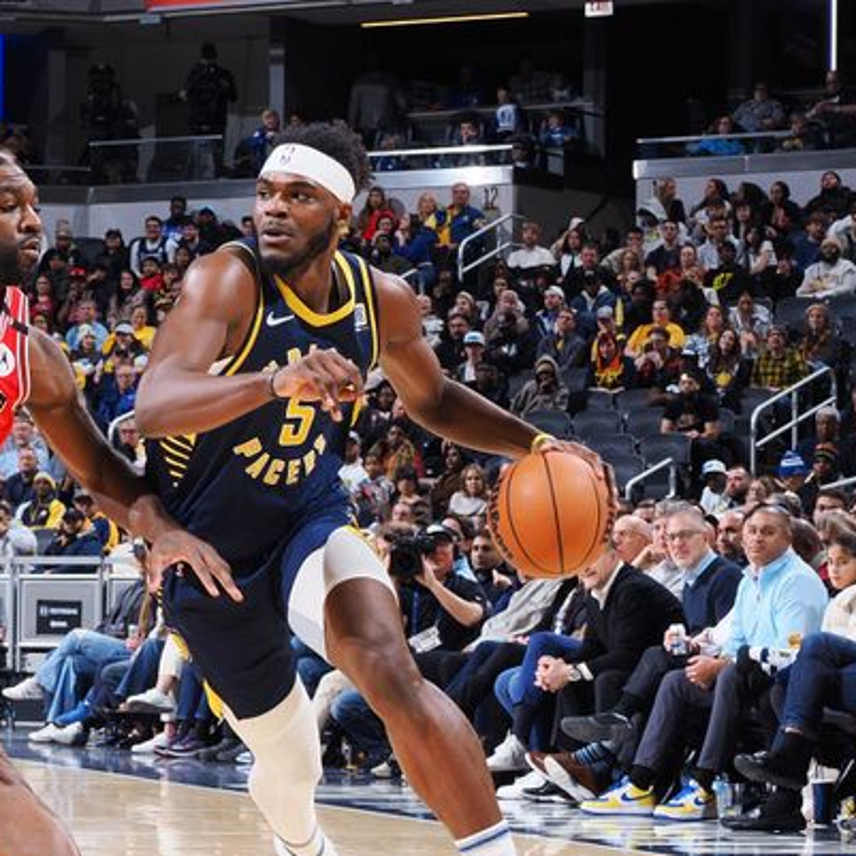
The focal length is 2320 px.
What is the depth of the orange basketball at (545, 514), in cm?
547.3
